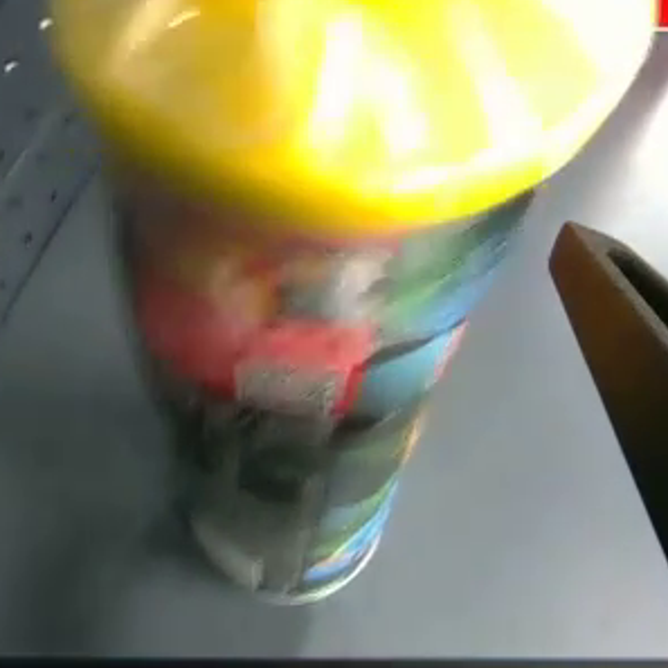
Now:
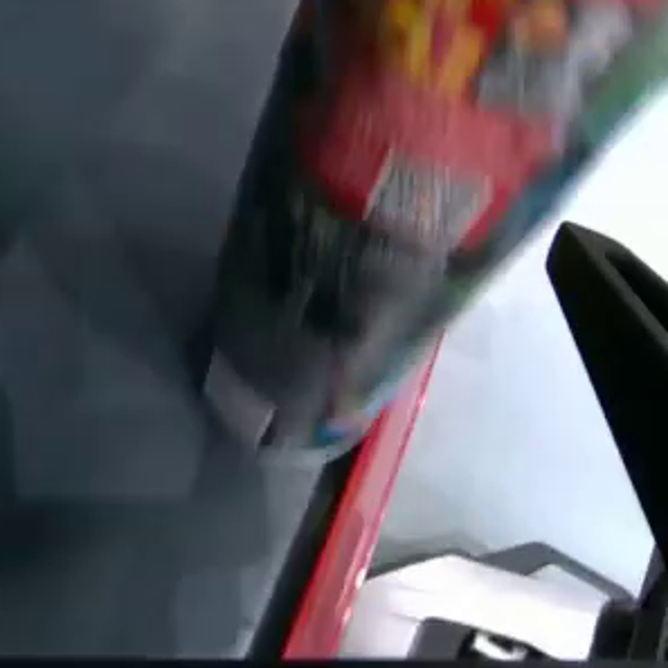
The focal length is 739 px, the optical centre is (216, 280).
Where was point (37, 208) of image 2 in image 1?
hidden
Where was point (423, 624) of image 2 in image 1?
out of view
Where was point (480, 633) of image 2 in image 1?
out of view
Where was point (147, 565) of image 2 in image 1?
out of view
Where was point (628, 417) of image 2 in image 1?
on the gripper
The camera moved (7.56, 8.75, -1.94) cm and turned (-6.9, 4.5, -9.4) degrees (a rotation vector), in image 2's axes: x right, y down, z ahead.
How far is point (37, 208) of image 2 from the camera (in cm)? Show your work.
In image 1: hidden, so can't triangulate
Depth: about 28.4 cm
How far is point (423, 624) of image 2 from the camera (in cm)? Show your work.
In image 1: out of view, so can't triangulate
Depth: about 93.3 cm
